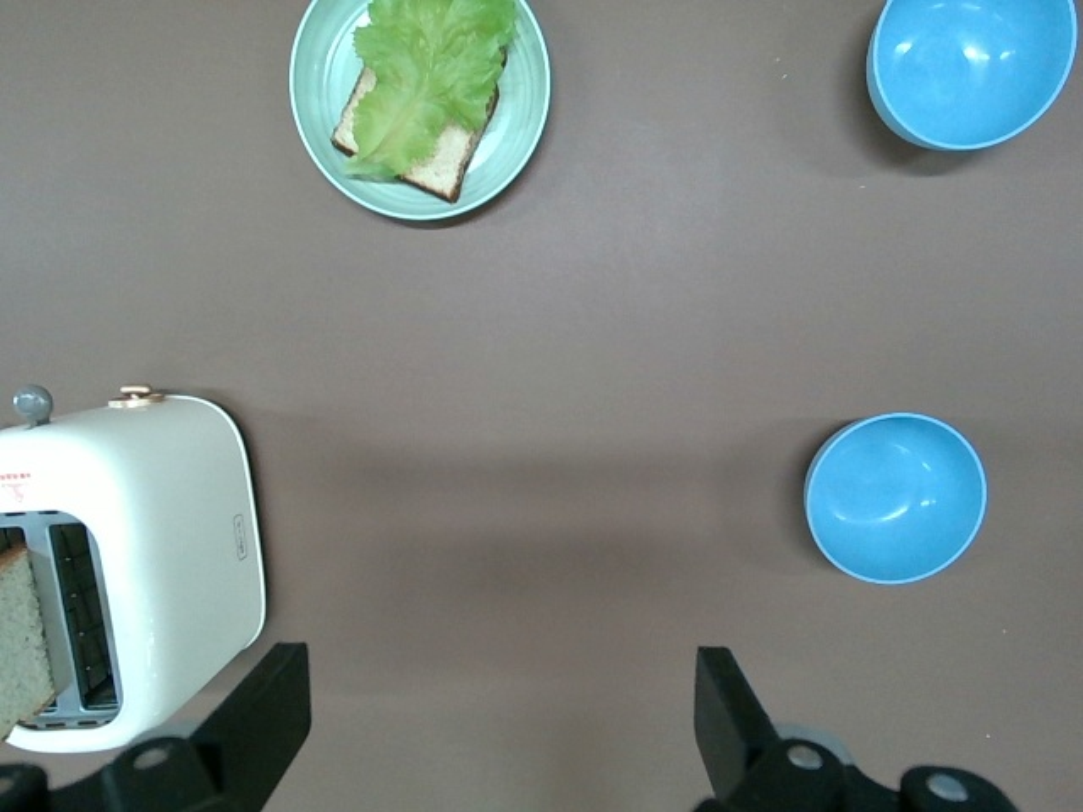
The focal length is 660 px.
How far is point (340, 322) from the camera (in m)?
0.55
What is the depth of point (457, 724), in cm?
60.1
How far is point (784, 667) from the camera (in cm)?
57.6
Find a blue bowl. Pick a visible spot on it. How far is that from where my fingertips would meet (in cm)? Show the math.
Where the fingertips would meet: pixel (505, 661), depth ≈ 16.4 cm
Blue bowl: pixel (897, 482), depth ≈ 53.8 cm
Ahead = object depth - fingertip depth = 53.8 - 16.4 = 37.4 cm
Right of the fingertips ≈ 30.0 cm
Down from the fingertips ≈ -0.5 cm
Straight-line distance = √(ahead² + right² + down²) = √(37.4² + 30.0² + (-0.5)²) = 47.9 cm
